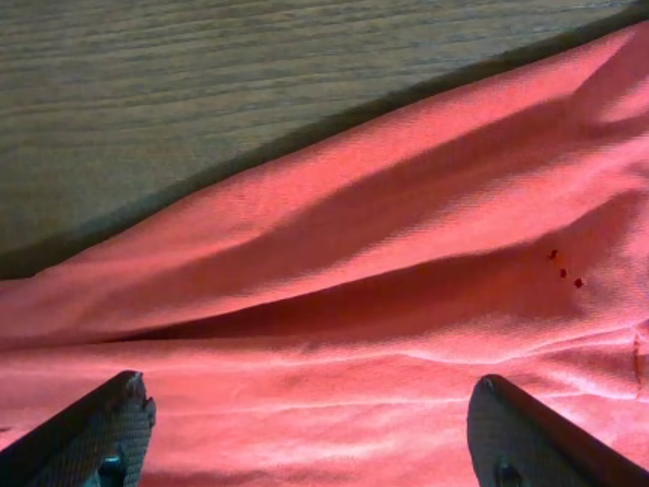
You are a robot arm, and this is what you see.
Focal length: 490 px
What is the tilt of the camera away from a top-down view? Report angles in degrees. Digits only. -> 26
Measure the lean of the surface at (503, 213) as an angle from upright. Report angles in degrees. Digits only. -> 75
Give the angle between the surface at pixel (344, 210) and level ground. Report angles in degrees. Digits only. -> 20
